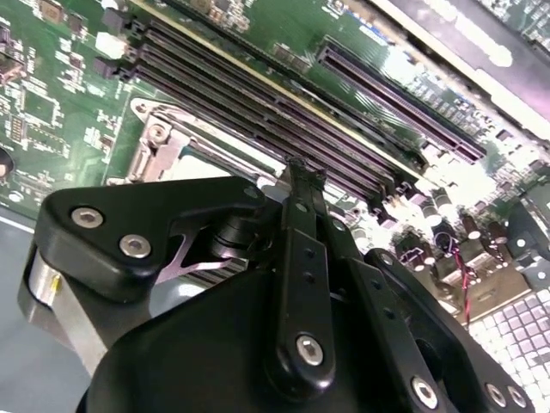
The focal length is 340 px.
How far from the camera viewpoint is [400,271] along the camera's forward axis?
4.51 inches

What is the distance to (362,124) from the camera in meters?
0.153

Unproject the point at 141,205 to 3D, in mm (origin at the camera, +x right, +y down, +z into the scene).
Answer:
(-32, 0, 84)

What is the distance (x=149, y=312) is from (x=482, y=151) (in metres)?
0.153

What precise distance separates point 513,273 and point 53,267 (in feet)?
0.685

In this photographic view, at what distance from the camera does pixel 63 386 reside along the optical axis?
30.8cm

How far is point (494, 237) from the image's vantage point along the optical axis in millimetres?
186

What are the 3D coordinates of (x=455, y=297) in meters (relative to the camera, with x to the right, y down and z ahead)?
(0.110, 0.056, 0.203)

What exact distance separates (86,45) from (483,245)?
0.222 m

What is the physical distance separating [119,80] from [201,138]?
0.146ft

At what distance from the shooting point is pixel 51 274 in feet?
0.237

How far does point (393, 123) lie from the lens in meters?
0.158

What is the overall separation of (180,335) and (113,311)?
1.8 cm

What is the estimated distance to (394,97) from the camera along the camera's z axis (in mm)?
139

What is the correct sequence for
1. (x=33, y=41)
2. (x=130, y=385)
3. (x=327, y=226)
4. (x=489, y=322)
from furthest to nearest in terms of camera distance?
(x=489, y=322) → (x=33, y=41) → (x=327, y=226) → (x=130, y=385)

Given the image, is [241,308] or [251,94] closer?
[241,308]

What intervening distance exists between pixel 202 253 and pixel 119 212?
0.111 ft

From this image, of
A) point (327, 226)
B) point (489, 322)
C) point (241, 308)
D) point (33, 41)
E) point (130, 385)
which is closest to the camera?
point (130, 385)

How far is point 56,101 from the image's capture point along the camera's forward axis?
0.544 feet

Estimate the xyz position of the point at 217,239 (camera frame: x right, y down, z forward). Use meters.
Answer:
(-0.018, 0.011, 0.108)

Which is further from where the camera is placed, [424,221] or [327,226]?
[424,221]

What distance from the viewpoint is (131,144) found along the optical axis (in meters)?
0.178

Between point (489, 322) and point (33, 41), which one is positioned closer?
point (33, 41)
